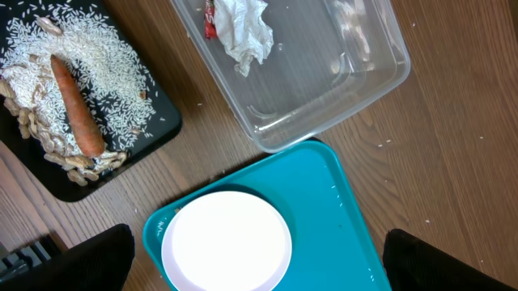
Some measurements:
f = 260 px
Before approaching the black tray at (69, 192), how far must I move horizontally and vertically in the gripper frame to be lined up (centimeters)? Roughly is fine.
25 cm to the left, then 13 cm down

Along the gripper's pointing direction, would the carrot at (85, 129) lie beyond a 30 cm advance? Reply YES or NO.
NO

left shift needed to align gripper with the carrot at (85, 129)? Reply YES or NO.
YES

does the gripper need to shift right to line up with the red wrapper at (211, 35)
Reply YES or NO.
NO

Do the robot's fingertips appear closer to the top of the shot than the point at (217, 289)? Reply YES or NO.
YES

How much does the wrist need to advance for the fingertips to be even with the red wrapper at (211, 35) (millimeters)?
277 mm

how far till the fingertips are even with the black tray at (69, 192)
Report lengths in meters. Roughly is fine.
0.20 m

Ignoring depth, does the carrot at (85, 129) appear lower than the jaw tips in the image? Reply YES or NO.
NO

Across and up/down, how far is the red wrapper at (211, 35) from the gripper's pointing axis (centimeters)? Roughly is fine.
6 cm to the left, then 5 cm up

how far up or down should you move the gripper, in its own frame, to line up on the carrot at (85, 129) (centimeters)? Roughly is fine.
5 cm down

